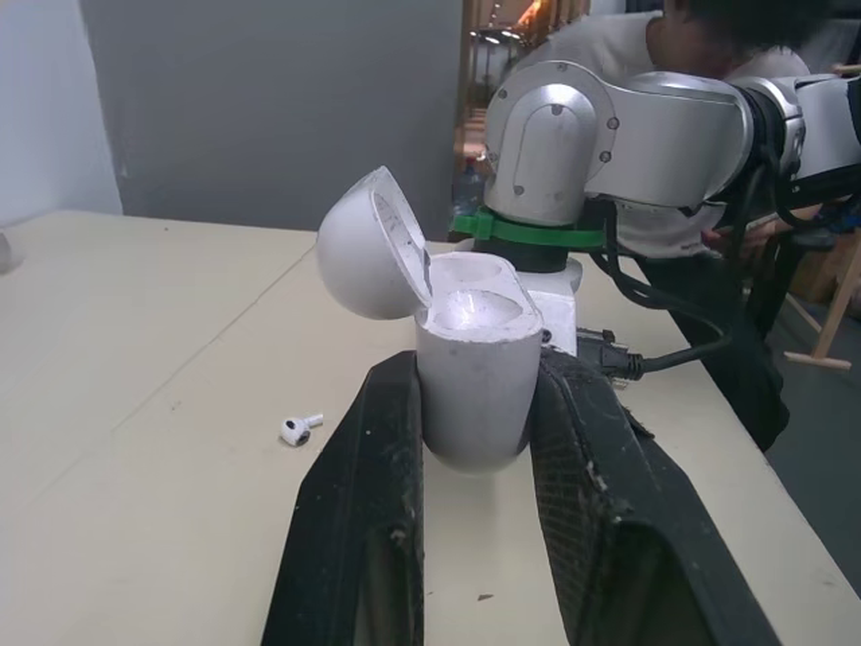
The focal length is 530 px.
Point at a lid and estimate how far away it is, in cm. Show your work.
Position in the image: (371, 248)
Edges: (343, 196), (403, 317)
Apparent span = sqrt((403 - 343)^2 + (317 - 196)^2) = 135 px
True span: about 2.2 cm
Distance = focal length * true span / apparent span = 530 * 2.2 / 135 = 8.6 cm
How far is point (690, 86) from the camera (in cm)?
22.1
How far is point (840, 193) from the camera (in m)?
0.271
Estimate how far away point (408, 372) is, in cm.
8.4
